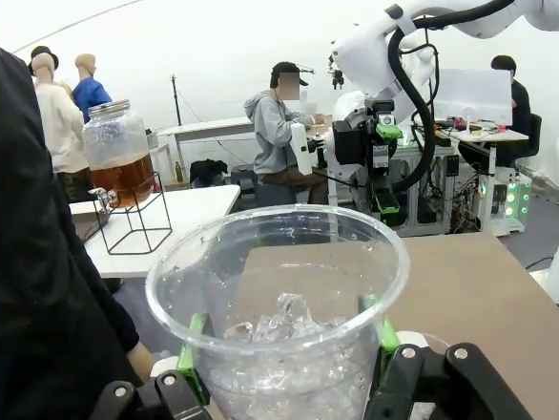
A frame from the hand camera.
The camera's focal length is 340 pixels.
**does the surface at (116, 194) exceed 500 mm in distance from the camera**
yes

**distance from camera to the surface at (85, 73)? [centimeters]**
216.6

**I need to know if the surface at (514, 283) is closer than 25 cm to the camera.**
no

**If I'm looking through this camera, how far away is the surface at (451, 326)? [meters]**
0.483

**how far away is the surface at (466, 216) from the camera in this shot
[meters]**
2.492

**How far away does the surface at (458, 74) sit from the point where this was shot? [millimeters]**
1995

